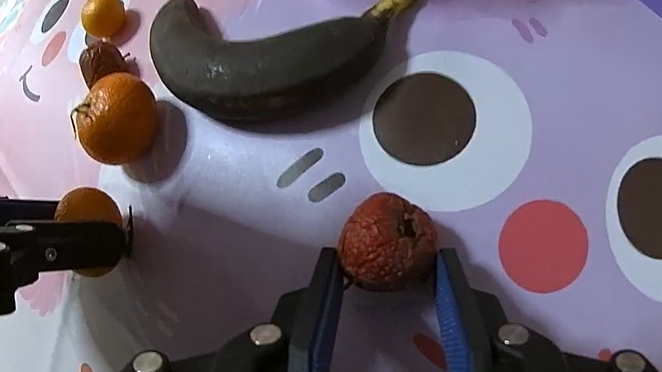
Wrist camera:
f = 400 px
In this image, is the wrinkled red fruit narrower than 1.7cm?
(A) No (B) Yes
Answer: A
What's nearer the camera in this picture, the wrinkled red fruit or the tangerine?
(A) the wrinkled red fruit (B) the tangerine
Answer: A
